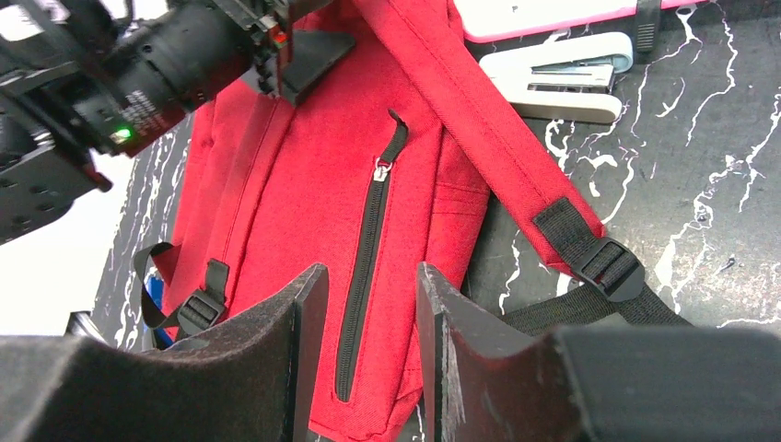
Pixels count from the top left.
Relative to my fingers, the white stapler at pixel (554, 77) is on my right.
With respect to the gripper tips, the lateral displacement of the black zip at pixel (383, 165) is 0.4 centimetres to the right.
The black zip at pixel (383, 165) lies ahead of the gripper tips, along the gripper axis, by 12.6 centimetres.
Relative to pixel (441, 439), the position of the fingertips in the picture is higher.
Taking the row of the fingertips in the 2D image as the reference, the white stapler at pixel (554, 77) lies above it.
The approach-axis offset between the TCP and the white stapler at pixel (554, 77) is 17.1 centimetres.
